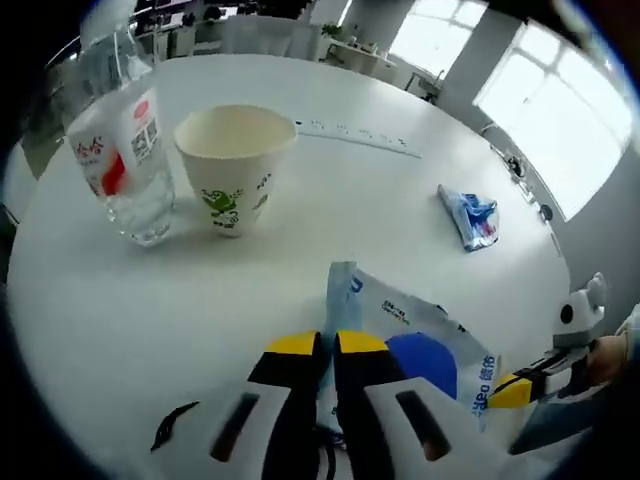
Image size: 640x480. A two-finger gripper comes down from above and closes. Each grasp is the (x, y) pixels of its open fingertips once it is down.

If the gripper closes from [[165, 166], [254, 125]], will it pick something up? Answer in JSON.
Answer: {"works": false, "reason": "blocked"}

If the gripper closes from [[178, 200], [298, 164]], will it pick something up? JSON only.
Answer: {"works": true}

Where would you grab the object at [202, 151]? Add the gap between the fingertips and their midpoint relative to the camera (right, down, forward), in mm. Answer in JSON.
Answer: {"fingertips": [[171, 184], [296, 161]], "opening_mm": 89, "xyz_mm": [-60, -44, 123]}

